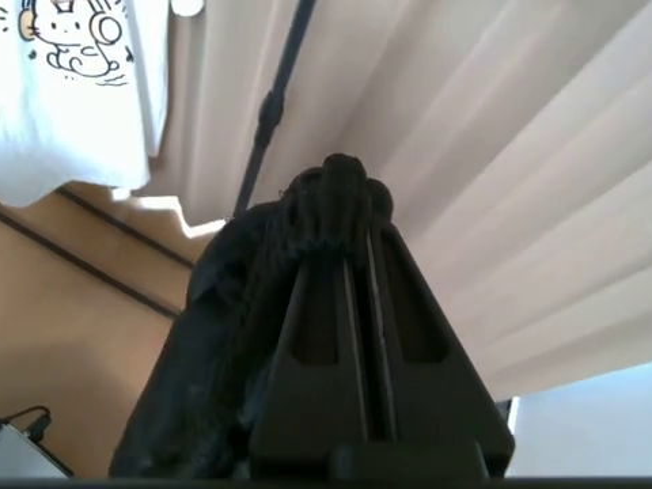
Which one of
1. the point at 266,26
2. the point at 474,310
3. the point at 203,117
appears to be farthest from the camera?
the point at 474,310

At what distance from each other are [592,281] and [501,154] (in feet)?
1.269

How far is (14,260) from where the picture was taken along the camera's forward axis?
120.5cm

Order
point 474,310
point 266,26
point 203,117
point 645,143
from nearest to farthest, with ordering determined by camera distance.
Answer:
1. point 645,143
2. point 266,26
3. point 203,117
4. point 474,310

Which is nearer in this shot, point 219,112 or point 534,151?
point 534,151

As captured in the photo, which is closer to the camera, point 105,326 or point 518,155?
point 518,155

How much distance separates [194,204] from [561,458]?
1203 millimetres

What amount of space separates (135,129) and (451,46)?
64.5cm

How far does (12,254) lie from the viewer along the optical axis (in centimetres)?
121.1

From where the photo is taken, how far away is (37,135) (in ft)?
2.850

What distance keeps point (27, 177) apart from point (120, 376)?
0.551 metres

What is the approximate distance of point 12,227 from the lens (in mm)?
1243

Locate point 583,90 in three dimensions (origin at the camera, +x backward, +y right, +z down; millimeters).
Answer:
(-657, 381, -228)

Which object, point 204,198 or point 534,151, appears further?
point 204,198

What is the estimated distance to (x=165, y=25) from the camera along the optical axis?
0.822 metres

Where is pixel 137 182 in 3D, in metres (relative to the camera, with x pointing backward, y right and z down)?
(-1.060, -0.453, -0.149)

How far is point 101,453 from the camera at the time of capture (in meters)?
1.058

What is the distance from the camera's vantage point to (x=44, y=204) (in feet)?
4.279

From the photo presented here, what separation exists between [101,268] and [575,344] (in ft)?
4.309

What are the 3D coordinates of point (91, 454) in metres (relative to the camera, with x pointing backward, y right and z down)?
(-1.053, -0.565, 0.507)

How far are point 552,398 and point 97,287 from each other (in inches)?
52.77

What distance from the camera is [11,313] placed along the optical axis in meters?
1.140

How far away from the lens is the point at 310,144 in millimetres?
1011
